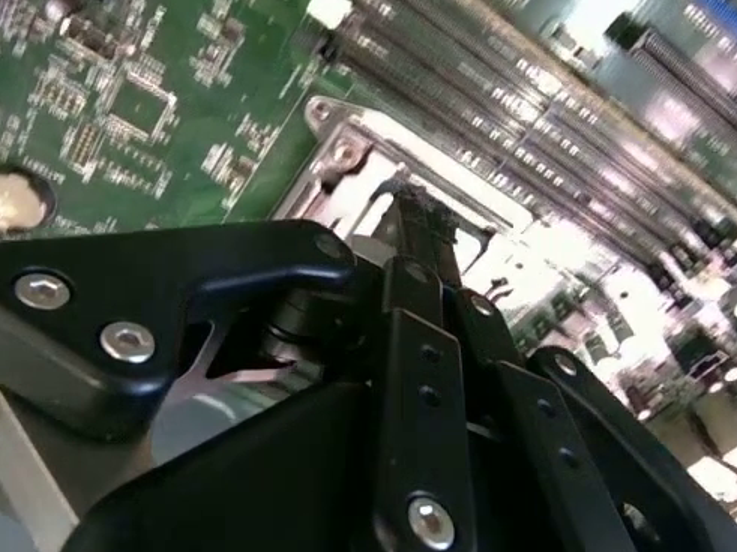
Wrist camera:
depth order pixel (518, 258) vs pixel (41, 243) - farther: pixel (518, 258)
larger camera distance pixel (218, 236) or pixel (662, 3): pixel (662, 3)
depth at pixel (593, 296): 20.7 cm
